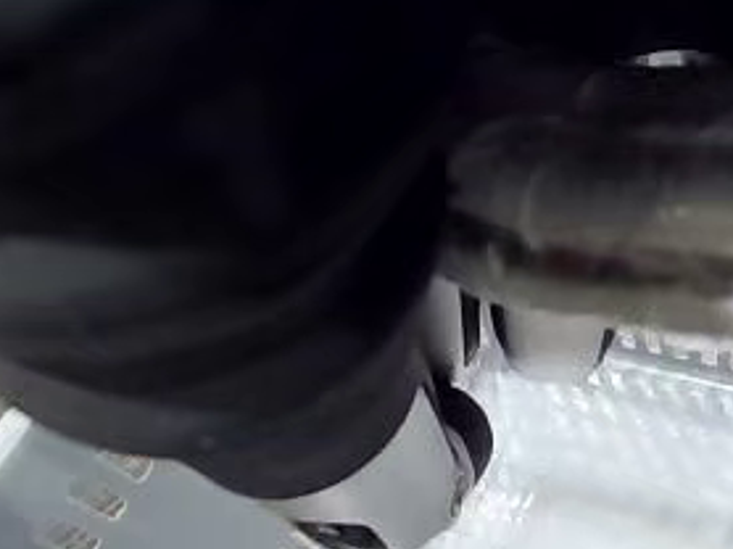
Would you say the point at (623, 434) sits under 10 inches away from the camera? Yes or no? No.
Quick one: the point at (77, 370) nearer the lens than the point at (146, 473)? Yes or no? Yes.
Which one's nearer, the point at (119, 489) or the point at (528, 347)? Reply in plain English. Between the point at (119, 489) and the point at (528, 347), the one that comes first in depth is the point at (528, 347).
What's the depth of the point at (589, 497) in this frame? Reply in plain English. Measured from the camera, the point at (589, 497) is 13.6 inches away.
Say the depth of the point at (367, 201). Reply in plain English. Along the camera's viewing axis, the point at (367, 201) is 2.5 inches out.
